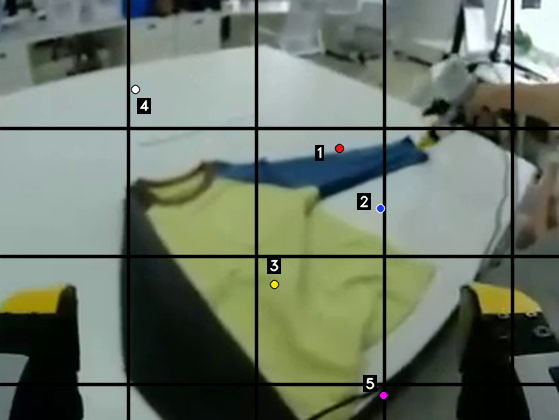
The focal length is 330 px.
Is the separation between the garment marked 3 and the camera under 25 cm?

nope

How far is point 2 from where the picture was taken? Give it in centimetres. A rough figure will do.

51

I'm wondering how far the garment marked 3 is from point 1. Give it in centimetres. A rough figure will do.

37

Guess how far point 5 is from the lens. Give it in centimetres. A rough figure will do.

28

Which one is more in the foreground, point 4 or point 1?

point 1

